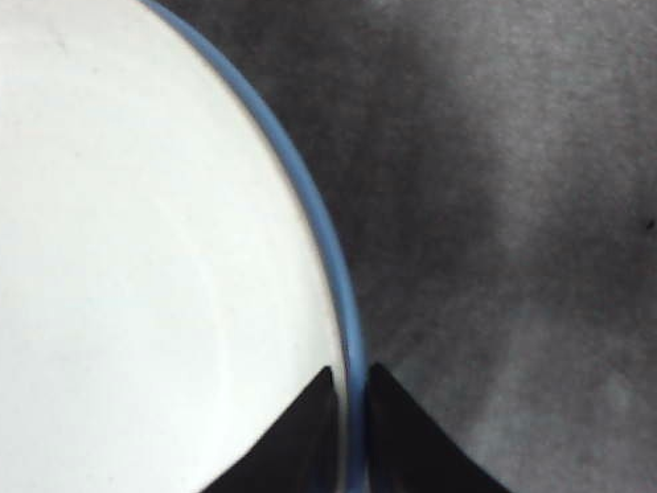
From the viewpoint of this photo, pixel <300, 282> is 13 cm away.
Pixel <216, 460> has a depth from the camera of 15 cm.
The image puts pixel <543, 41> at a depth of 16 cm.
